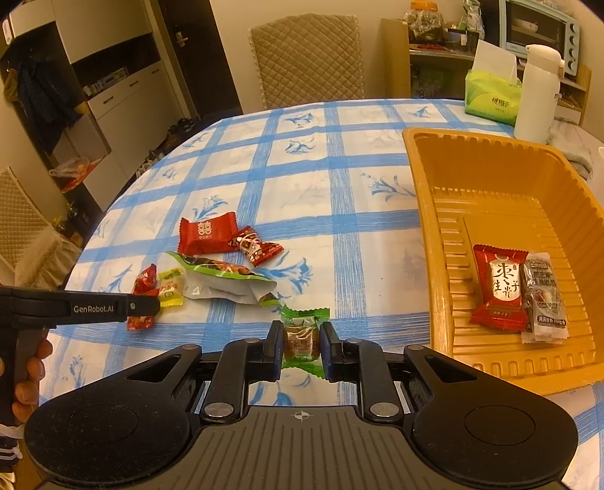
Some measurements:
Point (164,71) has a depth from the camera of 221 cm.
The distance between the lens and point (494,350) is 17 cm.
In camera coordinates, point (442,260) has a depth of 16 cm.
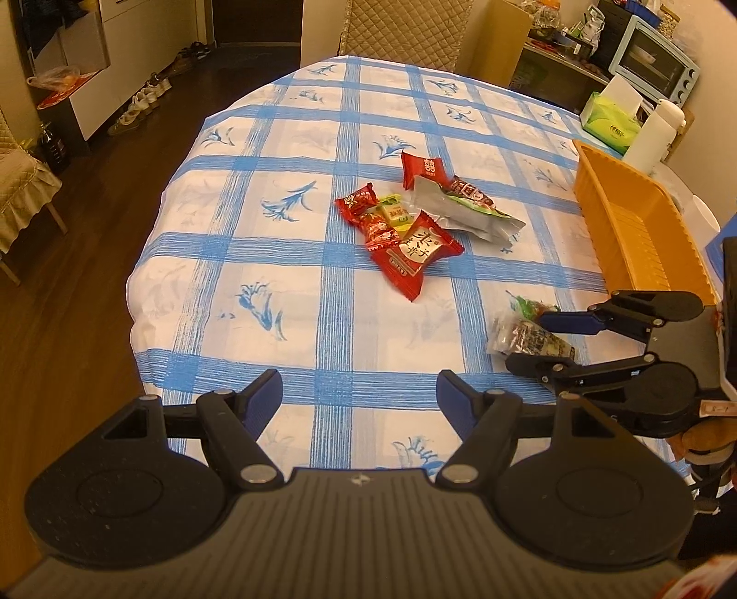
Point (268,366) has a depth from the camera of 24 cm.
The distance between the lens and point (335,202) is 33 cm.
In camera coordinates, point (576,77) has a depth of 109 cm.
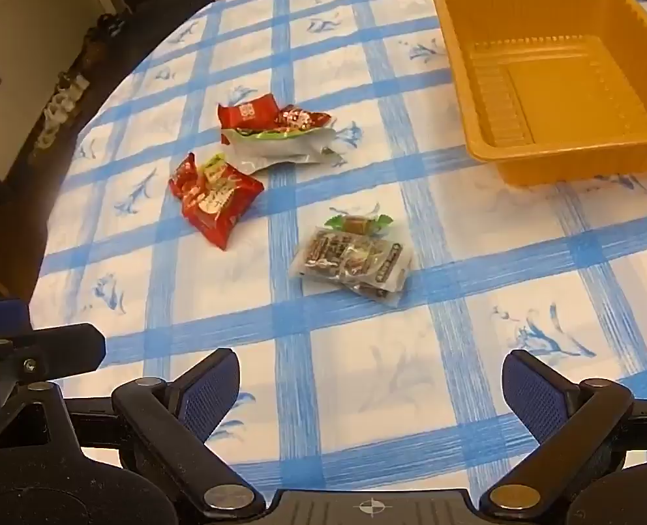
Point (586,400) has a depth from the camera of 8 cm.
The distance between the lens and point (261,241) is 40 cm.
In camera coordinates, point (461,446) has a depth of 27 cm.
